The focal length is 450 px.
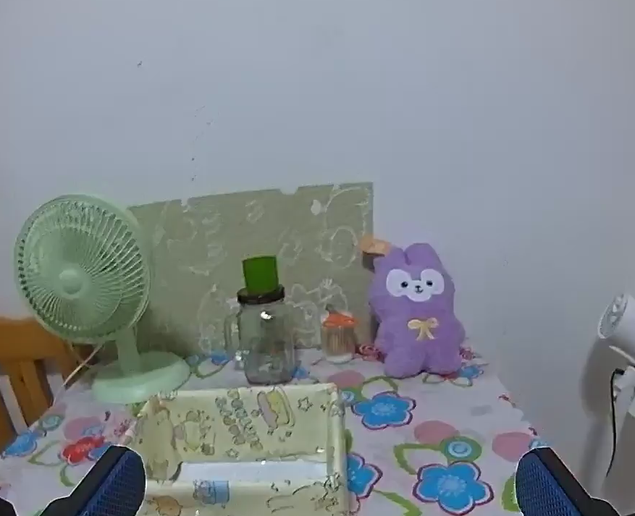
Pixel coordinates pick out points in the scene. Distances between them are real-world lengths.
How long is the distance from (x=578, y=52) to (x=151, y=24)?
767mm

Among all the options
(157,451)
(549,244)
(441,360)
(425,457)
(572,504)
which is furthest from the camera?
(549,244)

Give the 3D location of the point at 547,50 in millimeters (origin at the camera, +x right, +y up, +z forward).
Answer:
(408, 396, 675)

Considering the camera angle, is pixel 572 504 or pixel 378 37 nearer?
pixel 572 504

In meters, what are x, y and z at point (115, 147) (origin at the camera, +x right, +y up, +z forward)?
(-0.354, 0.204, 0.718)

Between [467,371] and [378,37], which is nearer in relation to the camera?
[467,371]

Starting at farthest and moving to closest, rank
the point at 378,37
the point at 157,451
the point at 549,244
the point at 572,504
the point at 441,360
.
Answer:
the point at 549,244, the point at 378,37, the point at 441,360, the point at 157,451, the point at 572,504

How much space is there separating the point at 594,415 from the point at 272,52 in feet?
3.187

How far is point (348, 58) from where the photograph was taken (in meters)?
0.691

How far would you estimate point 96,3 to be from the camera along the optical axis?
661 millimetres

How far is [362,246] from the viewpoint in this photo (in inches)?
28.88

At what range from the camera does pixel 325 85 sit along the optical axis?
699mm

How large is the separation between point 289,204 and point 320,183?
62 millimetres

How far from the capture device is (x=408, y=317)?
63.6 centimetres

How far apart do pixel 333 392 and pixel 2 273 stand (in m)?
0.758

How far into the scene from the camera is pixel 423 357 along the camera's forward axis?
24.40 inches

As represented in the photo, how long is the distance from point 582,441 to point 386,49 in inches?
35.63

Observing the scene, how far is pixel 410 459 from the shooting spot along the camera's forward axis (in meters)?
0.431

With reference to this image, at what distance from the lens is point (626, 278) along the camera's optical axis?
0.748 metres

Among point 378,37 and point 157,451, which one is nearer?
point 157,451

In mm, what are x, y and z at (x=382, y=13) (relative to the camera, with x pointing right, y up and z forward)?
(105, 421, 673)

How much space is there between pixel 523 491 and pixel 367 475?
35.9 centimetres

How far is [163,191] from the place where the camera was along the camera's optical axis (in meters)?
0.734
